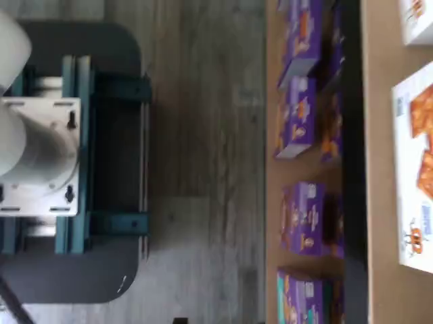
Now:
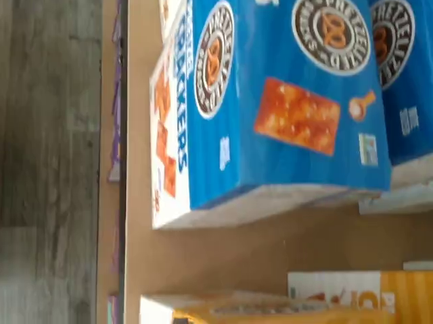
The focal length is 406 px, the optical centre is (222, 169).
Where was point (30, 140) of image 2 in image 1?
[201, 117]
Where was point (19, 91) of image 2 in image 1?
[189, 69]
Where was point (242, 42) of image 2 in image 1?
out of view
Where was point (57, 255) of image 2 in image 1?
[227, 226]
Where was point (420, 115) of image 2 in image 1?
out of view
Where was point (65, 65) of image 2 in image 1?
[230, 40]
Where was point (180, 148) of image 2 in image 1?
out of view
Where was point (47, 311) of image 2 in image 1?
[220, 277]
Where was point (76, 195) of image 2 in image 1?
[242, 169]
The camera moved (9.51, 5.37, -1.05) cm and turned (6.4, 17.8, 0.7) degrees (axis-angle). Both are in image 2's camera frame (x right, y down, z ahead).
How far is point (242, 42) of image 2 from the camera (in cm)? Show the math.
Match in image 1: out of view, so can't triangulate
Estimated depth ~ 16.9 cm
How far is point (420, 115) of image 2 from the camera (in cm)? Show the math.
Match in image 1: out of view, so can't triangulate
Estimated depth ~ 20.9 cm
